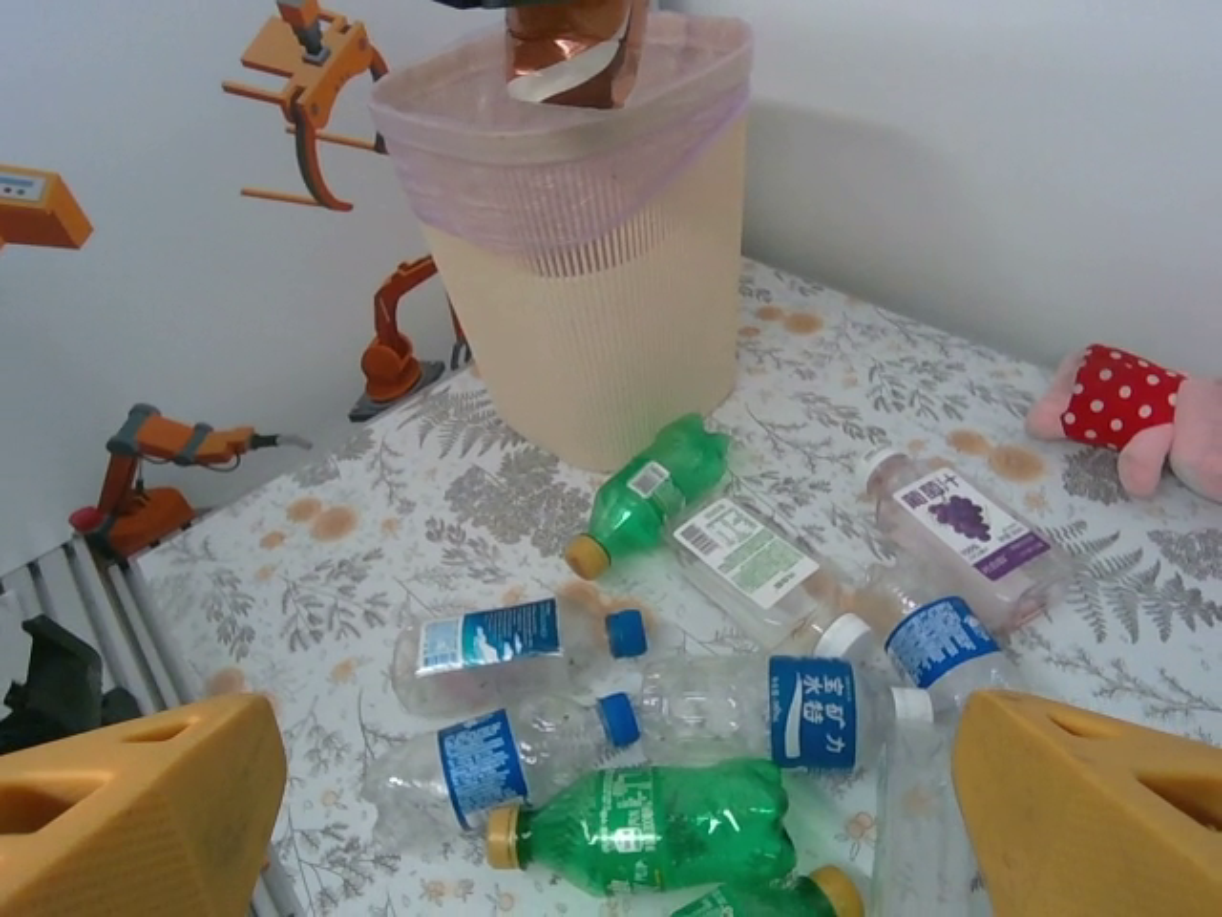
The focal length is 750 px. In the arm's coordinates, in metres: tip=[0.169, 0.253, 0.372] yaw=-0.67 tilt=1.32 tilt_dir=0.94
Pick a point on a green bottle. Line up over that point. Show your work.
Green bottle: at (764, 831)
Where the gripper would land: below the picture
Gap right in the picture ≈ 0.032 m
Gap up in the picture ≈ 0.113 m
Picture right, in the arm's axes = (cos(yaw), sin(yaw)) = (cos(-0.67), sin(-0.67)) = (0.784, -0.621)
Picture up, in the arm's axes = (-sin(yaw), cos(yaw)) = (0.621, 0.784)
Move = gap right × picture right + gap up × picture up = 0.032 × (0.784, -0.621) + 0.113 × (0.621, 0.784) = (0.095, 0.069) m
Target = tip + move = (0.169, 0.253) + (0.095, 0.069) = (0.264, 0.322) m
Distance to move = √(0.095² + 0.069²) = 0.117 m
Lined up before the move (within 0.02 m)? 0.117 ≥ 0.02, so no
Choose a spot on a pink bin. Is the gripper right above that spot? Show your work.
Pink bin: at (575, 251)
Where the gripper would land: below the picture
Gap right in the picture ≈ -0.043 m
Gap up in the picture ≈ 0.399 m
Picture right, in the arm's axes = (cos(yaw), sin(yaw)) = (cos(-0.67), sin(-0.67)) = (0.784, -0.621)
Picture up, in the arm's axes = (-sin(yaw), cos(yaw)) = (0.621, 0.784)
Move = gap right × picture right + gap up × picture up = -0.043 × (0.784, -0.621) + 0.399 × (0.621, 0.784) = (0.214, 0.340) m
Target = tip + move = (0.169, 0.253) + (0.214, 0.340) = (0.383, 0.593) m
Distance to move = √(0.214² + 0.340²) = 0.402 m
Lined up (within 0.02 m)? 0.402 ≥ 0.02, so no
